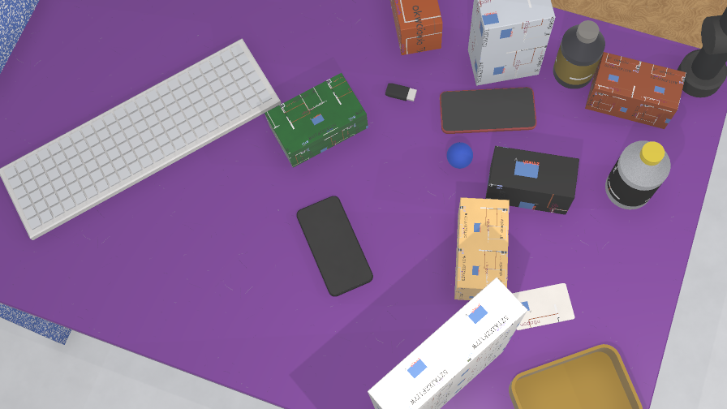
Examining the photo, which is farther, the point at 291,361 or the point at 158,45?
the point at 158,45

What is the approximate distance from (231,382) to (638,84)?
0.73 m

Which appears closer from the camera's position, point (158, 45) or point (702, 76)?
point (702, 76)

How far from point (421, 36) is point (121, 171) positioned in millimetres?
507

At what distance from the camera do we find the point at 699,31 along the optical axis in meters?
1.70

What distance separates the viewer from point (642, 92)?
4.246 feet

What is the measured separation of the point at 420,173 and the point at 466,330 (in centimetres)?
42.3

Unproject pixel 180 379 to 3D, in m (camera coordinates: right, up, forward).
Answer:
(-0.405, -0.387, 1.962)

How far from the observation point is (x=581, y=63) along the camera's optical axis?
1.30m

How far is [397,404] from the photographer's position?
0.95m

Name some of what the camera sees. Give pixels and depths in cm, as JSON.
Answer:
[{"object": "ball", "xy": [459, 155], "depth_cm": 131.7}, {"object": "phone", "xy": [334, 246], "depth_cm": 131.5}, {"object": "box", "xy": [635, 90], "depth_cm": 129.6}]

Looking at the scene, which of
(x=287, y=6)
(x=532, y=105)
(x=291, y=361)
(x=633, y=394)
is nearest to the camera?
(x=633, y=394)

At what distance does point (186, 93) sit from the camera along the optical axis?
1.40m

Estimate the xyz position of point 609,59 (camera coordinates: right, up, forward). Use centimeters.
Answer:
(36.5, 21.5, 131.4)

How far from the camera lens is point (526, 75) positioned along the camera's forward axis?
1390mm

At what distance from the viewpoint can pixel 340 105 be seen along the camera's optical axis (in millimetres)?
1335

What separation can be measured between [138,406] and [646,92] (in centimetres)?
127.3

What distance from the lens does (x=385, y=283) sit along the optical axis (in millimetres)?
1301
